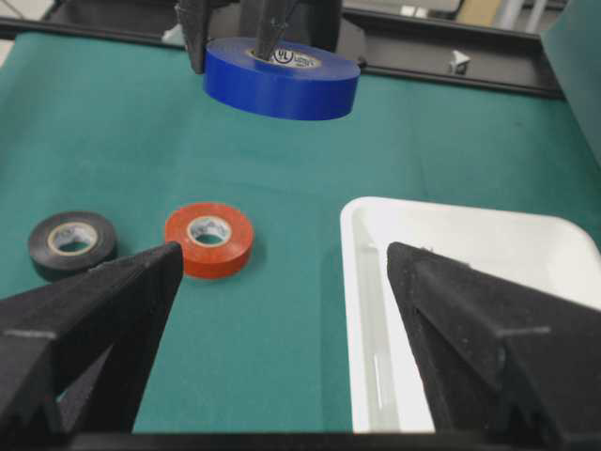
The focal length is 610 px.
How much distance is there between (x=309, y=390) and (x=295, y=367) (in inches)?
0.80

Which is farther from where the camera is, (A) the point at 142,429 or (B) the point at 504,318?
(A) the point at 142,429

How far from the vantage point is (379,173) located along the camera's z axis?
623mm

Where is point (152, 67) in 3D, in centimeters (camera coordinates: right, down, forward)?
(-17.1, -19.5, 71.4)

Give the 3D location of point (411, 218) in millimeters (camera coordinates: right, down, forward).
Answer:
(98, -14, 528)

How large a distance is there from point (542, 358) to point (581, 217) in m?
0.60

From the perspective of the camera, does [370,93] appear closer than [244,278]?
No

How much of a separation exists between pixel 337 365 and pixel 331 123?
32.3cm

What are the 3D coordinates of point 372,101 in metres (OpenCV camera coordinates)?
(0.088, -0.157, 0.727)

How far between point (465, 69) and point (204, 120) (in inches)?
14.88

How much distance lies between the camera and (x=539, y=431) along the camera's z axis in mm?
80

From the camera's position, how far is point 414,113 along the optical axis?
72.2 centimetres

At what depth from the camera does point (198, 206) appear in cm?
52.1

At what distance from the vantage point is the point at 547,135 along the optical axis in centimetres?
72.9

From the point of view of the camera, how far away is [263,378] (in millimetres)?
425

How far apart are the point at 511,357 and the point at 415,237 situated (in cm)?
45.6

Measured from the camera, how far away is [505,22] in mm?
2735

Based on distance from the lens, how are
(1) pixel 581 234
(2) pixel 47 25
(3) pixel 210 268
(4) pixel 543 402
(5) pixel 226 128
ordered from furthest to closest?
(2) pixel 47 25 → (5) pixel 226 128 → (1) pixel 581 234 → (3) pixel 210 268 → (4) pixel 543 402

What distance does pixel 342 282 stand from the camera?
1.654ft

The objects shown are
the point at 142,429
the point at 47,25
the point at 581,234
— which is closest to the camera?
the point at 142,429

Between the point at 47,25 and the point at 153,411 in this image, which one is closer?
the point at 153,411

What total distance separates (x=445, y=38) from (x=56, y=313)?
87.7 cm

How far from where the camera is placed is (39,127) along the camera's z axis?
601 millimetres
